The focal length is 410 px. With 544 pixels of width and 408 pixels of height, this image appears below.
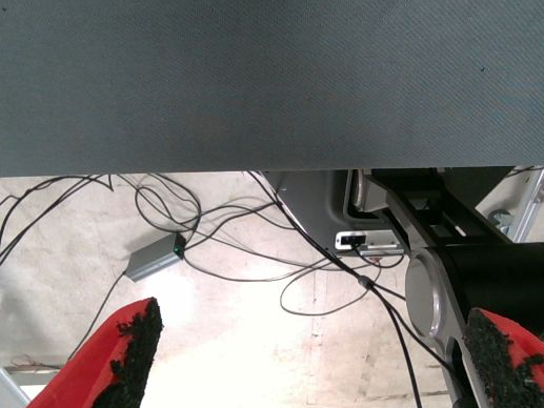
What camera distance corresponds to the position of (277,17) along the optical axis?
0.438 ft

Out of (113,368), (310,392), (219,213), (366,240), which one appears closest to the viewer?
(113,368)

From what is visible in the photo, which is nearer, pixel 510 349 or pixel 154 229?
pixel 510 349

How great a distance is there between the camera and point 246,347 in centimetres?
183.3

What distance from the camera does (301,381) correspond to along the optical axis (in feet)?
6.72

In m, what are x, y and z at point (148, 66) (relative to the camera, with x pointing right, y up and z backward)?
(-0.042, 0.047, -0.141)

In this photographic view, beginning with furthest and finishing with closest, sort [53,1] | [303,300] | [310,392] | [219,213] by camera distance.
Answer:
[310,392], [303,300], [219,213], [53,1]

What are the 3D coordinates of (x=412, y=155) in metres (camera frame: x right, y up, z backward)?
(0.058, 0.020, -0.168)

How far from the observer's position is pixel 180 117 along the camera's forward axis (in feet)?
0.50

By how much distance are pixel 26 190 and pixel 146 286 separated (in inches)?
21.54

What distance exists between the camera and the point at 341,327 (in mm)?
1759

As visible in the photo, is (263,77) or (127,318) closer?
(127,318)

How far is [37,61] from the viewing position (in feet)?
0.45

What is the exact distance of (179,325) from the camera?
1.71 meters

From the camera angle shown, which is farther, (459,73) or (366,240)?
(366,240)

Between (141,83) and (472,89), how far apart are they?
0.12m

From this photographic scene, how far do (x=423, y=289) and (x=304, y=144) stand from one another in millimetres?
393

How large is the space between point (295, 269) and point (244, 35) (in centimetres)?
141.1

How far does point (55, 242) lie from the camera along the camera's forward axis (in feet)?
4.54

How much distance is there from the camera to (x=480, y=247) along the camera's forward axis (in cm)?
50.1

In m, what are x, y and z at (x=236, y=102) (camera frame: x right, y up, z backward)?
(-0.013, 0.037, -0.151)

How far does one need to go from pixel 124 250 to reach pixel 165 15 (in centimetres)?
138.9

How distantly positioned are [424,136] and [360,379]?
2.15m
